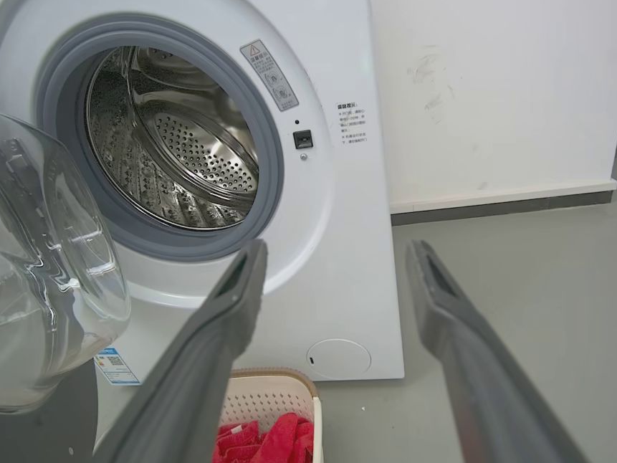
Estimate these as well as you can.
Verify: the spot at pixel 112,7 has smaller depth from the camera than the spot at pixel 536,41. Return a boolean.
Answer:
true
Guess how far the spot at pixel 329,25 is from the lens.
Answer:
36.7 centimetres
From the spot at pixel 120,169, how far is the spot at pixel 112,7?
Answer:
43.8 centimetres
distance camera the spot at pixel 522,82
Answer:
89.4 centimetres
How far does the spot at pixel 385,89 lie from the point of view of this shot?
Answer:
95.2 centimetres
how far away is the spot at pixel 120,169 from the camera in this shot
Answer:
78.4 centimetres
